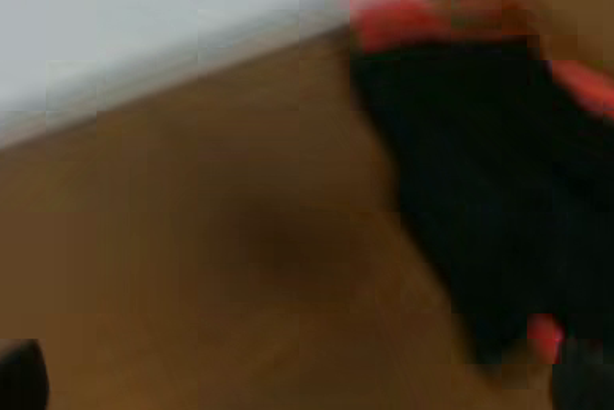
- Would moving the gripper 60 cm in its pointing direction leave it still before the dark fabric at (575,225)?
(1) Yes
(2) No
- 2
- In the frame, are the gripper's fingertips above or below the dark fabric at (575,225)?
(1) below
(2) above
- 1
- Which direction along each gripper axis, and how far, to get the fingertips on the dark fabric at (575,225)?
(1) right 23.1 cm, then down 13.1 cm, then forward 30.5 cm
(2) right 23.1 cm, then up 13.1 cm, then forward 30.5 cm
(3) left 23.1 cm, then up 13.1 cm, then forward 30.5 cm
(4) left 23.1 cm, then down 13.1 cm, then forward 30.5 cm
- 1
